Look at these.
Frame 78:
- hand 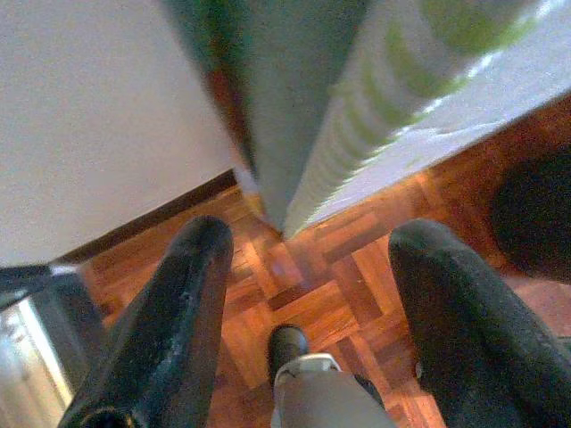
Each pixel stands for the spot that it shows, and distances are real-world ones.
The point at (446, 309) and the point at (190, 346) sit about 50 mm from each other.
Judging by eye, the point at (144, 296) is 66 mm from the camera.
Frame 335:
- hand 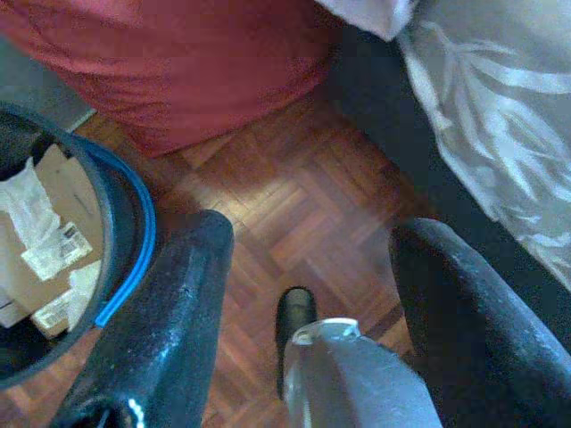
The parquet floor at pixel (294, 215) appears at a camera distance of 639 mm.
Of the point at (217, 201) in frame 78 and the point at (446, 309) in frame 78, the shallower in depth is the point at (446, 309) in frame 78.
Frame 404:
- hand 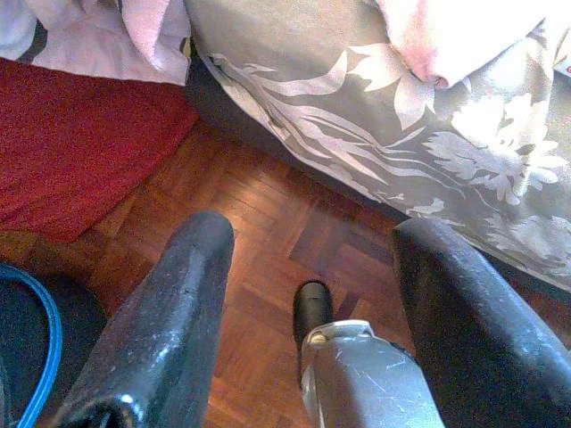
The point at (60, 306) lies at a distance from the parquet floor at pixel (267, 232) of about 330 mm.
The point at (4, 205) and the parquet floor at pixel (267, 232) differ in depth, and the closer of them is the point at (4, 205).
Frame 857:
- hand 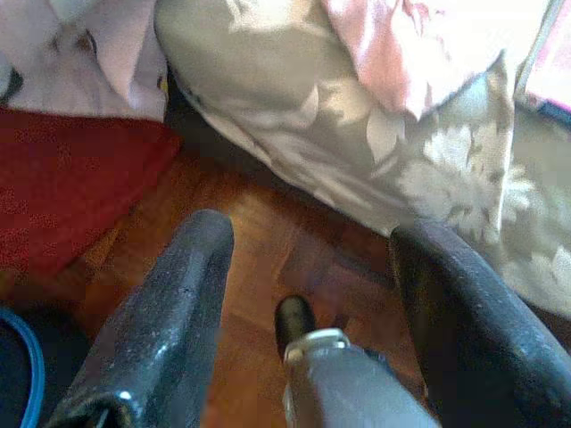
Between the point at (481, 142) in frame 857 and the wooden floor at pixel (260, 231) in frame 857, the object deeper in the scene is the wooden floor at pixel (260, 231) in frame 857.
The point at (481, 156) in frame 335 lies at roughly 367 mm from the camera.
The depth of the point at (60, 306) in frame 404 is 473 mm.
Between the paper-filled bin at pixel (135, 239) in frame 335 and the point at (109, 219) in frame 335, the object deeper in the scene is the paper-filled bin at pixel (135, 239) in frame 335.
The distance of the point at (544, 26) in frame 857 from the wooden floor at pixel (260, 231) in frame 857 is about 493 mm.
